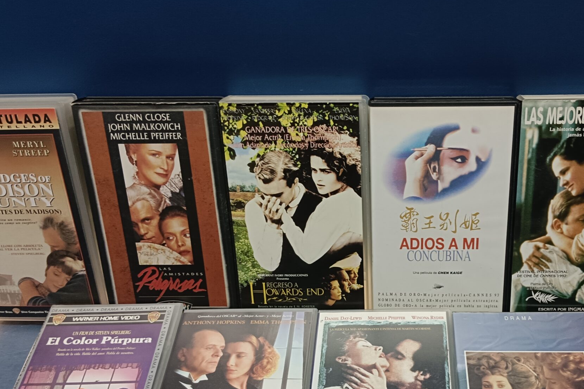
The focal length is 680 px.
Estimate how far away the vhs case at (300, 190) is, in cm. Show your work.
Endpoints: (289, 96), (293, 307)
Real span: about 19.4 cm
Apparent span = sqrt((293 - 289)^2 + (307 - 96)^2) = 211 px
Depth = focal length * real span / apparent span = 680 * 19.4 / 211 = 62.5 cm
